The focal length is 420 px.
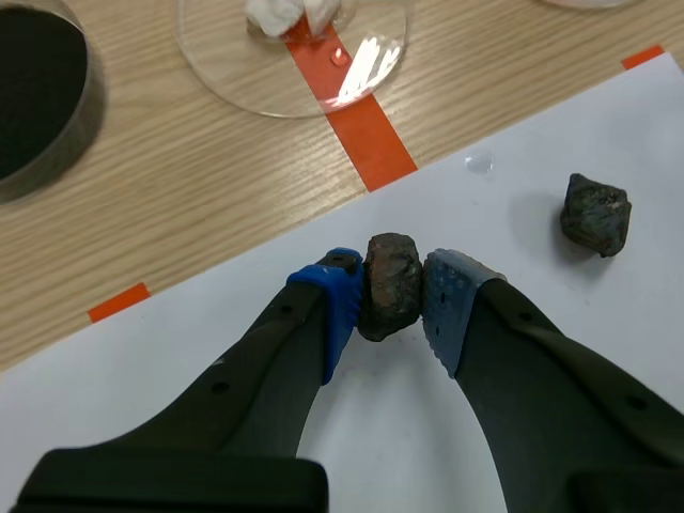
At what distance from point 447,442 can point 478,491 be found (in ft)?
0.055

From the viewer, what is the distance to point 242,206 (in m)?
0.146

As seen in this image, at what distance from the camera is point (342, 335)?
0.119m

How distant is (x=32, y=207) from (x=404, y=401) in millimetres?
142

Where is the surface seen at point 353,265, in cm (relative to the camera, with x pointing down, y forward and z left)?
(0.0, 11.5, -0.2)

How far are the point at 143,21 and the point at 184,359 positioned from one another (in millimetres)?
132

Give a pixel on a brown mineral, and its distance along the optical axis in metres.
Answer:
[392,280], 0.119 metres

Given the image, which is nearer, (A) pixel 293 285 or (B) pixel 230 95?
(A) pixel 293 285

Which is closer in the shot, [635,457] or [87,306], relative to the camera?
[635,457]

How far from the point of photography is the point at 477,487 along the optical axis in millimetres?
128

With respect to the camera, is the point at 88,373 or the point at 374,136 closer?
the point at 88,373

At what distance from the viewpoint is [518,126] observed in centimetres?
15.7

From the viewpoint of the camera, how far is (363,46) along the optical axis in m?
0.163

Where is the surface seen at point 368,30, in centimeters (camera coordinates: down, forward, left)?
(-9.2, 16.5, -0.9)

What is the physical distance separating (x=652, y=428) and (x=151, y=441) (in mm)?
76

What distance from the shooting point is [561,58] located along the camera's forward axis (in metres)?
0.166

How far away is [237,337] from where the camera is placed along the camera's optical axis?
0.445ft

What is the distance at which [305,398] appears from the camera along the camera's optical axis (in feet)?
0.335
